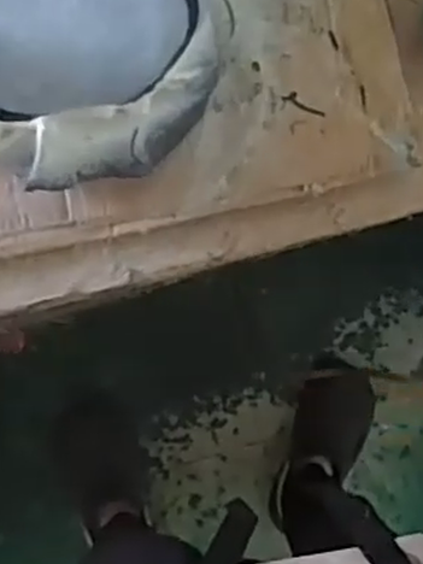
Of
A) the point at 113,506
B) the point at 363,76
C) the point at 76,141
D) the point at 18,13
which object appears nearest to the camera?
the point at 18,13

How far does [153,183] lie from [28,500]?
2.982ft

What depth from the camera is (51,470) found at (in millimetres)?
1427

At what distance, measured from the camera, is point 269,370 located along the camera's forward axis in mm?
1424

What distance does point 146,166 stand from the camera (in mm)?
613

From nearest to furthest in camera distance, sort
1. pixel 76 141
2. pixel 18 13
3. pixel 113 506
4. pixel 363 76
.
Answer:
pixel 18 13 → pixel 76 141 → pixel 363 76 → pixel 113 506

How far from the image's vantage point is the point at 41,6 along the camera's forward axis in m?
0.512

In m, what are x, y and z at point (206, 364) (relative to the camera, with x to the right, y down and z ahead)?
(-0.007, 0.139, 1.428)

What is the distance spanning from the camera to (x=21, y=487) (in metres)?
1.426

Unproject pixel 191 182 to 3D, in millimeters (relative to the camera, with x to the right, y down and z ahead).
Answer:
(-16, -80, 666)

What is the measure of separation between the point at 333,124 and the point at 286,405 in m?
0.843

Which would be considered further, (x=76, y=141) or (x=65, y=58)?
(x=76, y=141)

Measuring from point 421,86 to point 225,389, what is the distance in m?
0.840

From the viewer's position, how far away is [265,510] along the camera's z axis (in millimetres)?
1422

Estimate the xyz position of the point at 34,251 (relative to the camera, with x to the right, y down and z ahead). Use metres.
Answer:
(-0.142, -0.026, 0.683)

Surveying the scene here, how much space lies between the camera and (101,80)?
0.518 m

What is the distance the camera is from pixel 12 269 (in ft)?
2.278

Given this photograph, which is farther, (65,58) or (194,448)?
(194,448)

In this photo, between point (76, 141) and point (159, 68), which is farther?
point (76, 141)

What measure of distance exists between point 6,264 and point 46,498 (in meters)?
0.825

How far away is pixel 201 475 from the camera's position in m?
1.427

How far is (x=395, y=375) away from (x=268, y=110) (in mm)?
884

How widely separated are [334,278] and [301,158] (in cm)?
78.6
